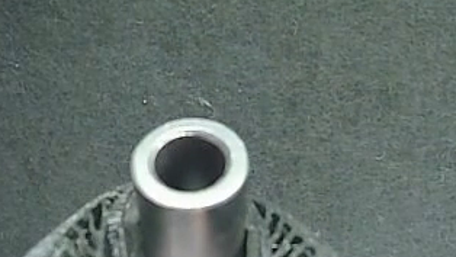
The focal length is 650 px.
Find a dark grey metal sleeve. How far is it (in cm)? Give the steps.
Pixel: (189, 167)
Opposite edges: (138, 219), (246, 219)
Apparent size = 246 − 138 = 108 px
True size ≈ 1.9 cm
Distance from the camera = focal length × true size / apparent size = 650 × 1.9 / 108 = 11.4 cm
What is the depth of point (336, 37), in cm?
22.8
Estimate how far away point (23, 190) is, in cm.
22.3
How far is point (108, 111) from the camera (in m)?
0.22
